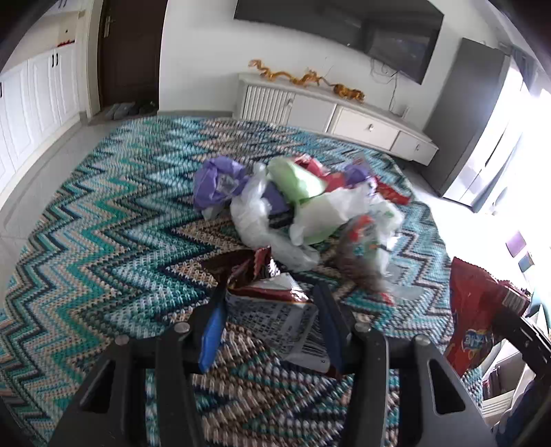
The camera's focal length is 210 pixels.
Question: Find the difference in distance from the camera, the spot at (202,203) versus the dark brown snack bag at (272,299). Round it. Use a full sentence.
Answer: The front-to-back separation from the dark brown snack bag at (272,299) back to the spot at (202,203) is 8 cm.

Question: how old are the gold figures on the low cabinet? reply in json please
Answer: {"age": null, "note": "can't tell the age of the gold figures from a photo"}

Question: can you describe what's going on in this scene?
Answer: a black gripper is reaching toward a crumpled brown and silver wrapper on a patterned fabric surface. a pile of crumpled bags and wrappers in purple, white, green and red lies just beyond it. in the background there's a low white cabinet with gold figures on top and a dark screen on the wall.

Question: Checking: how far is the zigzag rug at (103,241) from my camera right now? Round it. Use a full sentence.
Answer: The range from the camera to the zigzag rug at (103,241) is 16 cm.

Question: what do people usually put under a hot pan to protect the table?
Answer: a trivet

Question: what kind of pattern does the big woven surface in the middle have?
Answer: zigzag stripes

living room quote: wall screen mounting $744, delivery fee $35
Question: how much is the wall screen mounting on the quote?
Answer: the wall screen mounting is $744.

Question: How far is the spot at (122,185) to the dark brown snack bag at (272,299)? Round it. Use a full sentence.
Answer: The actual distance between the spot at (122,185) and the dark brown snack bag at (272,299) is close to 23 cm.

